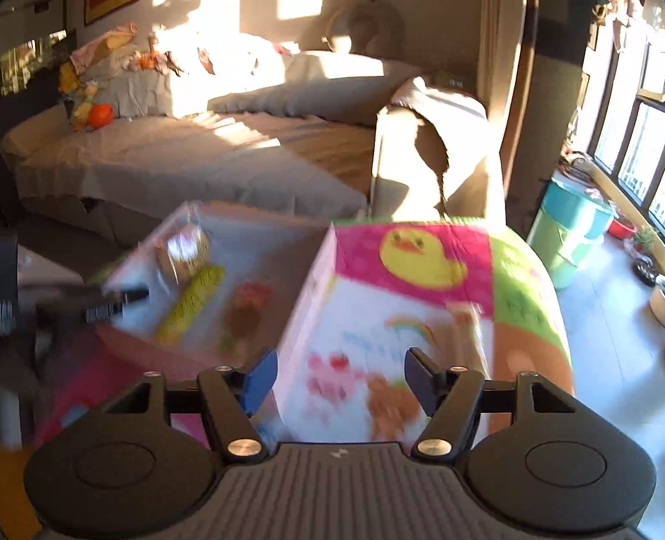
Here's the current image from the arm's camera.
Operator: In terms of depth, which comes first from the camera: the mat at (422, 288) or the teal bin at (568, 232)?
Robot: the mat
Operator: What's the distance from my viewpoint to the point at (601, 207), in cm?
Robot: roughly 89.9 centimetres
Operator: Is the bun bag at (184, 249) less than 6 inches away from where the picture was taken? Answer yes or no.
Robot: no
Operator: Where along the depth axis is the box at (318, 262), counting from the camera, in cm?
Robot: roughly 31.3 centimetres
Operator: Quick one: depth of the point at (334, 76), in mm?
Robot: roughly 1102 millimetres
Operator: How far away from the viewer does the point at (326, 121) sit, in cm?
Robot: roughly 113.9 centimetres
